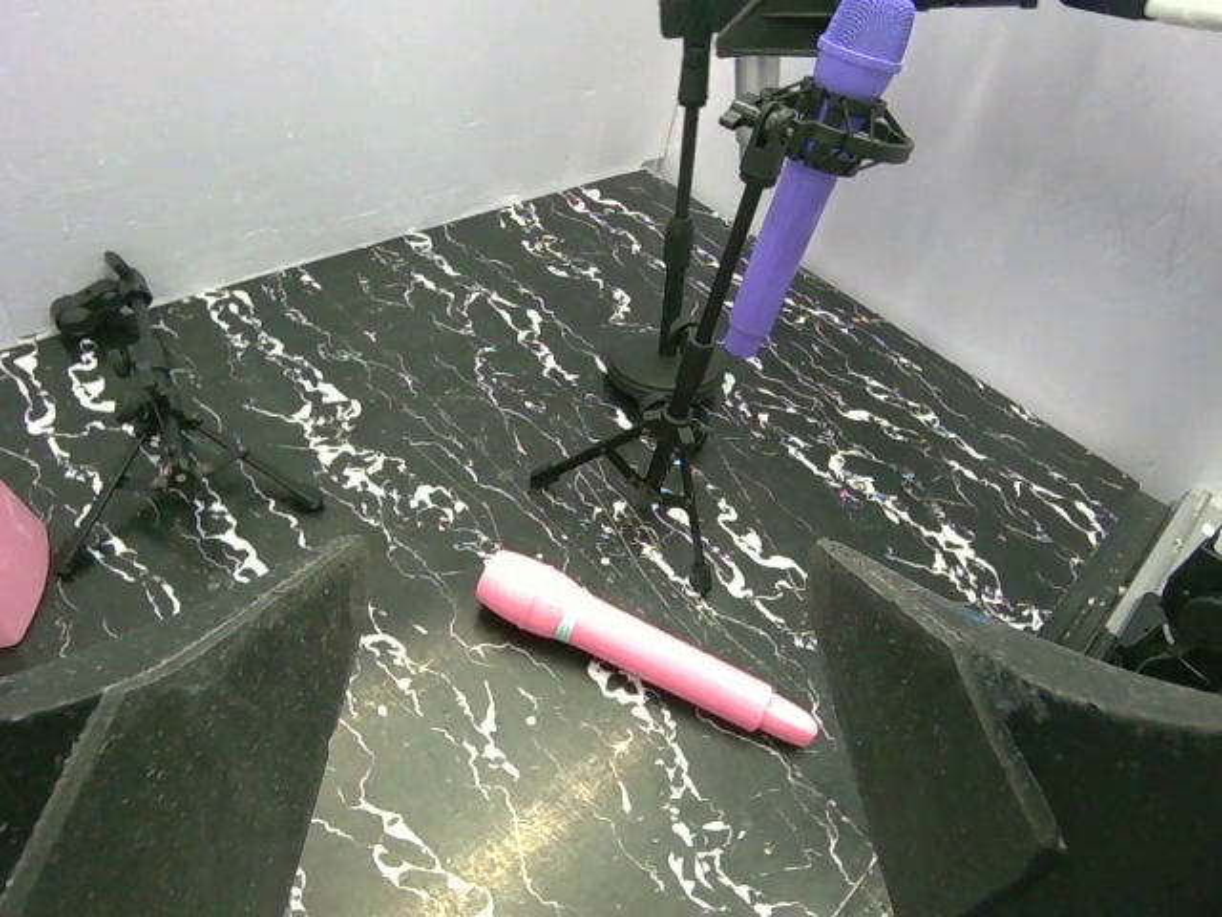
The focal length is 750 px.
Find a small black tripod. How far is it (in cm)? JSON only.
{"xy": [159, 411], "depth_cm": 51.3}
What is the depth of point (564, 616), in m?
0.48
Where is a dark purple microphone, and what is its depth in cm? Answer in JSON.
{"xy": [863, 46], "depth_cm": 40.7}
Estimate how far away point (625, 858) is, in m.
0.42
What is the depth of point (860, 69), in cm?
41.2
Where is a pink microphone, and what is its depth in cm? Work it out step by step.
Location: (520, 587)
Edge pixels: (485, 571), (814, 736)
Size in the image = sqrt((814 - 485)^2 + (736 - 571)^2) = 368 px
Real size ≈ 23.4 cm
Depth = focal length * real size / size in the image = 750 * 23.4 / 368 = 47.7 cm
